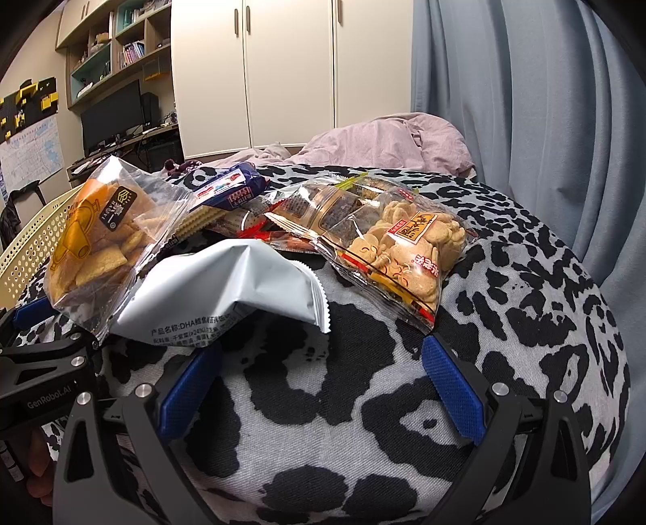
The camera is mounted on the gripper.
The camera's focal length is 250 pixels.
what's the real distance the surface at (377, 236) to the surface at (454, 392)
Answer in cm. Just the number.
10.3

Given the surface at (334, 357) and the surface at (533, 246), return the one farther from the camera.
surface at (533, 246)

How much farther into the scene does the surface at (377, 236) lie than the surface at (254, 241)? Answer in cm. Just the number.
5.4

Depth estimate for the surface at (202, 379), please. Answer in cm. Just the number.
8.4

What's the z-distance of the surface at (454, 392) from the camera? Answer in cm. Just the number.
7.3

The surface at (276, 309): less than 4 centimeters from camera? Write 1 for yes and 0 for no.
0

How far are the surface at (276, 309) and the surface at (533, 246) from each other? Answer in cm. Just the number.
24.5

